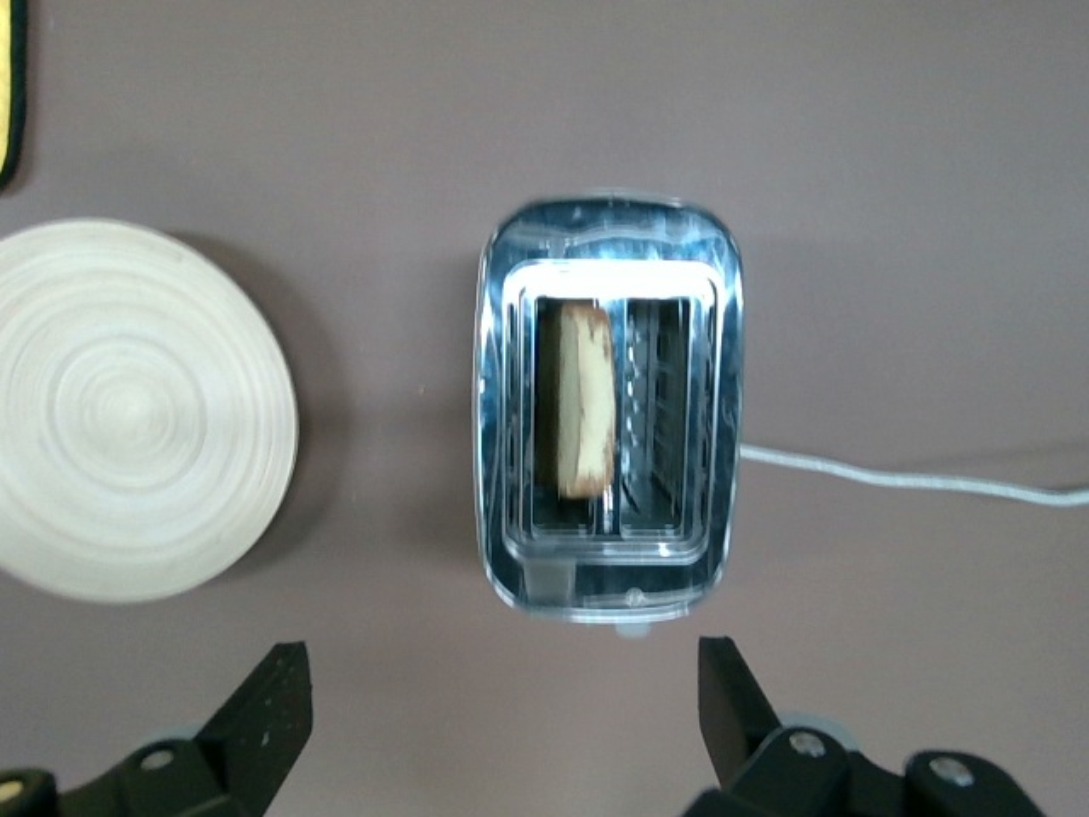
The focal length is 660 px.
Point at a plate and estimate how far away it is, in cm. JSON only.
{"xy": [148, 416], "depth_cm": 54.3}
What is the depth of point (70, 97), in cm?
52.3
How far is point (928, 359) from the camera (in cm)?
55.4
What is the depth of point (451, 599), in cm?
57.7
